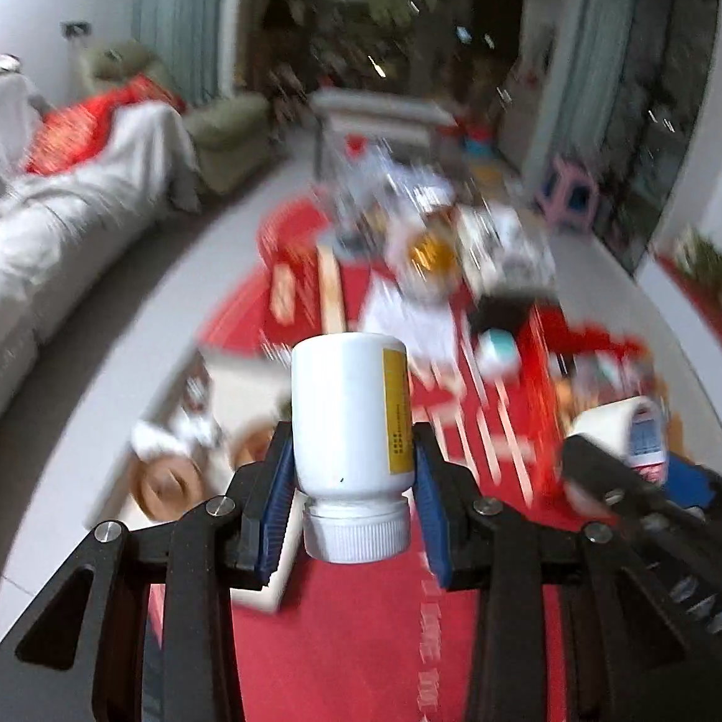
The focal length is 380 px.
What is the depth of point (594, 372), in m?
0.491
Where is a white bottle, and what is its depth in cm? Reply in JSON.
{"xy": [349, 415], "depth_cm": 9.4}
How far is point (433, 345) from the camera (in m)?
0.588
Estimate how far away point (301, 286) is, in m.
0.625
